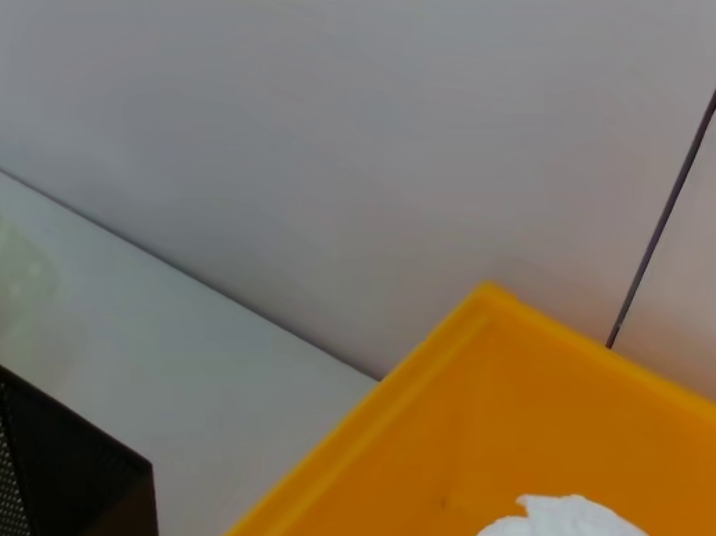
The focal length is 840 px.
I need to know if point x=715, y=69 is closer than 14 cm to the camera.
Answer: No
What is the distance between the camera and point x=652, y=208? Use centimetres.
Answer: Somewhere near 30.7 cm.
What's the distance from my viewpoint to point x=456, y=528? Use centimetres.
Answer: Depth: 37.6 cm.
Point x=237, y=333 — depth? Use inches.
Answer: 18.0 in from the camera.
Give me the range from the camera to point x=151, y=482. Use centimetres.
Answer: Maybe 26.1 cm.
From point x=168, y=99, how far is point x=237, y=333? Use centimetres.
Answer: It's about 12.9 cm.
